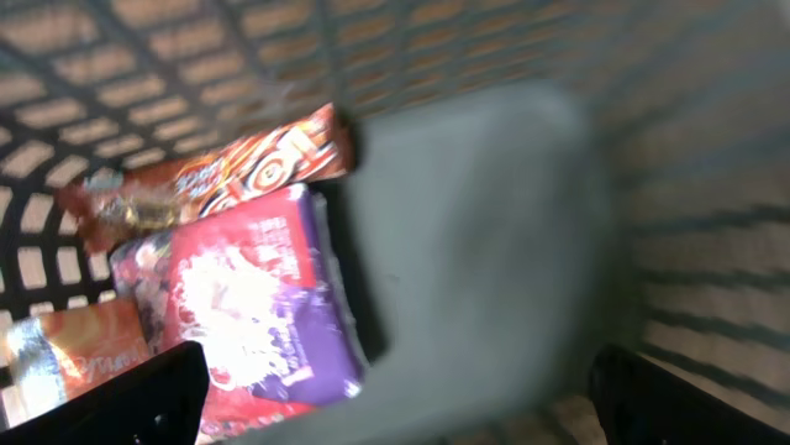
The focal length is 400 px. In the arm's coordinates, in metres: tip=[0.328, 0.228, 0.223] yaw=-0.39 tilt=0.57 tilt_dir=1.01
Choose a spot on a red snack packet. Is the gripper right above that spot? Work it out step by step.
Red snack packet: pixel (136, 203)
Spot straight below the gripper: (366, 296)
Error right in the picture ≈ -0.143 m
Error up in the picture ≈ 0.059 m
Picture right, in the arm's axes = (cos(yaw), sin(yaw)) = (cos(-0.39), sin(-0.39)) = (0.925, -0.380)
Picture up, in the arm's axes = (-sin(yaw), cos(yaw)) = (0.380, 0.925)
Move = error right × picture right + error up × picture up = -0.143 × (0.925, -0.380) + 0.059 × (0.380, 0.925) = (-0.110, 0.109) m
Goal = tip + move = (0.328, 0.228) + (-0.110, 0.109) = (0.218, 0.337) m
Distance to move = √((-0.110)² + 0.109²) = 0.155 m
Lined up (within 0.02 m)? 0.155 ≥ 0.02, so no
